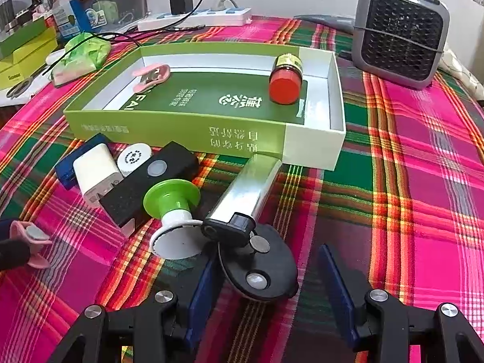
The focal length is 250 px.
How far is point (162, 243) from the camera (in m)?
0.109
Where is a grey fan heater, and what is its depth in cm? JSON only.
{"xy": [401, 35], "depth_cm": 22.2}
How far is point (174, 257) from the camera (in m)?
0.121
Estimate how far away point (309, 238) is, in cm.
13.8
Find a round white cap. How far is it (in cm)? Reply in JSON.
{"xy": [133, 158], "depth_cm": 14.9}
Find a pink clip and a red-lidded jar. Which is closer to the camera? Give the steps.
Pink clip: at (150, 76), depth ~ 22.9 cm
Red-lidded jar: at (285, 79), depth ~ 19.7 cm
Comparison: 19.7 < 22.9
Closer to the camera: red-lidded jar
